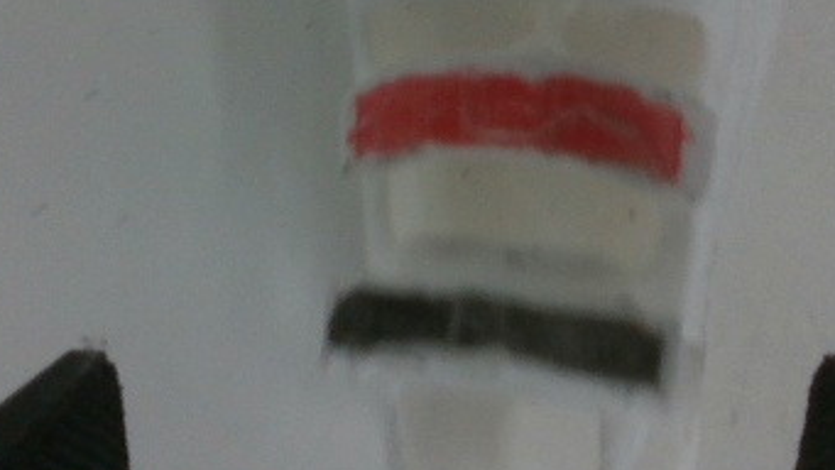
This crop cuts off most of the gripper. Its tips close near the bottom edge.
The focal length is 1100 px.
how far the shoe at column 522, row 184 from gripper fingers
approx. 3.2 centimetres
